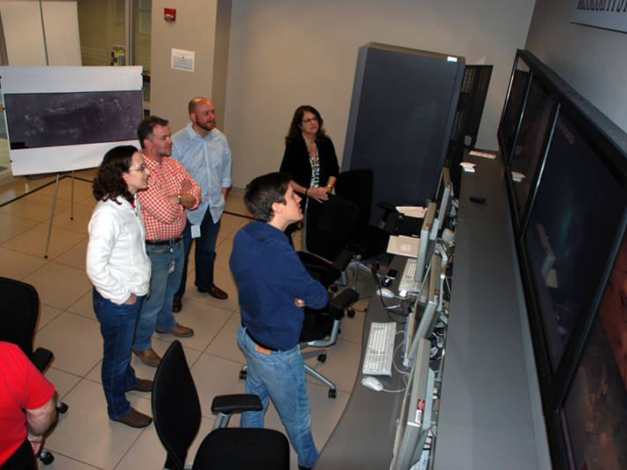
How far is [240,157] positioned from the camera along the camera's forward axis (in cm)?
631

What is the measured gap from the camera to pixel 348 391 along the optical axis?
3.33 metres

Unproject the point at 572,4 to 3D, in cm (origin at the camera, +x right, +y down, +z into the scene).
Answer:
(147, -131, 277)

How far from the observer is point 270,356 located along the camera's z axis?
2302mm

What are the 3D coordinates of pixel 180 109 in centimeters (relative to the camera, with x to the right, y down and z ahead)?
(-156, -147, 580)

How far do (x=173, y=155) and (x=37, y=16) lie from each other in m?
3.27

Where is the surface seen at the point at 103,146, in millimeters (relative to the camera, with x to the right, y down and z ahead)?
(-1830, -767, 4331)

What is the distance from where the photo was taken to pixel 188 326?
12.5 feet

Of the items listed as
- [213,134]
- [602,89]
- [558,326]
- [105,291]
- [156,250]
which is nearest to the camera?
[558,326]

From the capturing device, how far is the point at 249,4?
5.65 meters

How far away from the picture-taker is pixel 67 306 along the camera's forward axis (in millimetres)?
3826

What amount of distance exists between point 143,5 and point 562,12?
194 inches

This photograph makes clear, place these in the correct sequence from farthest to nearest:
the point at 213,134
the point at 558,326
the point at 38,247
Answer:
the point at 38,247
the point at 213,134
the point at 558,326

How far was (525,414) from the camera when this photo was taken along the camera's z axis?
1.54 meters

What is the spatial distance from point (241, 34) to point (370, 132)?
2313 millimetres

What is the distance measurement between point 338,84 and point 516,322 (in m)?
4.31

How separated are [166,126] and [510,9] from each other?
12.8ft

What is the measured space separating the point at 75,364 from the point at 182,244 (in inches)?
41.2

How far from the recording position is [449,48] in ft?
17.3

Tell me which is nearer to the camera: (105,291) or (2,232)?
(105,291)

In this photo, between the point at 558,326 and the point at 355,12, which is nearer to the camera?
the point at 558,326

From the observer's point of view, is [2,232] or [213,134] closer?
[213,134]

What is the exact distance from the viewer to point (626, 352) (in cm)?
91
